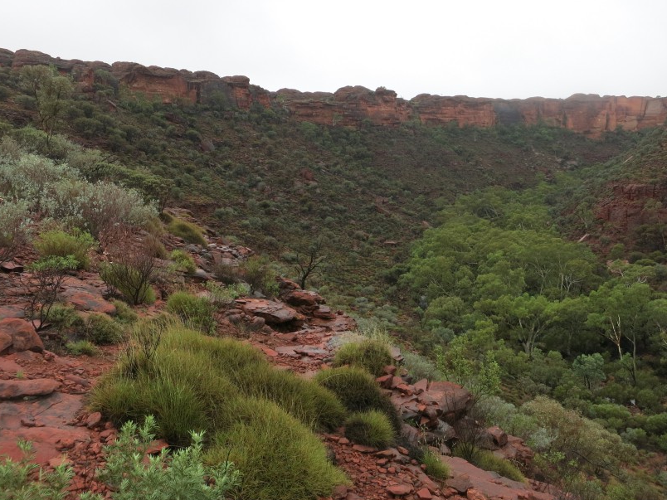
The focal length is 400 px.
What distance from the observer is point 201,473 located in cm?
174

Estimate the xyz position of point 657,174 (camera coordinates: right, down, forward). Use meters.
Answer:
(25.15, -5.87, 30.13)

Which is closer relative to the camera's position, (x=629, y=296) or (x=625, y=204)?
(x=629, y=296)

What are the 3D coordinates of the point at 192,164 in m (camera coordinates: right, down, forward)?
(-9.49, -5.82, 27.58)

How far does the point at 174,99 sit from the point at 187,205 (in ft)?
75.8

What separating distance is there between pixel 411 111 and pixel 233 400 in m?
59.9

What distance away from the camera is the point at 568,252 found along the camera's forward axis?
26045mm

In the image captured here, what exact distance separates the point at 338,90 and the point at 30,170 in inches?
2018

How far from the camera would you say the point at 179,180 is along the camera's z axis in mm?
24292

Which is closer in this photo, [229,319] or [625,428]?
[229,319]

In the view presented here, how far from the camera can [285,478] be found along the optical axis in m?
2.89

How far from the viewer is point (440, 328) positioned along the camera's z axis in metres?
19.4

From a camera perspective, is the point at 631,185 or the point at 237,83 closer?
the point at 631,185

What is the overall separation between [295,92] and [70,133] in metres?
36.1

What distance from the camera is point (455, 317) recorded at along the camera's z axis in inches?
879

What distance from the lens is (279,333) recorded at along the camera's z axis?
7.20 metres

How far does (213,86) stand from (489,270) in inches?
1341

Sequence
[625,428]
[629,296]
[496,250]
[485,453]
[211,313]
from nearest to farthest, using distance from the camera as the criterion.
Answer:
[485,453], [211,313], [625,428], [629,296], [496,250]

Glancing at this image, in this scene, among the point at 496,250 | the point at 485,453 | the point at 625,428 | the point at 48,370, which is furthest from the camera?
the point at 496,250

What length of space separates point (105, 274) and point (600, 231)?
1327 inches

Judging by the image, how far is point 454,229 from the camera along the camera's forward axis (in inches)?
1262

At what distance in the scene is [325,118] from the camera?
4900cm

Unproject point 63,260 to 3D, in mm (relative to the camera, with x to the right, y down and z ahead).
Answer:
(-3397, 131, 5213)
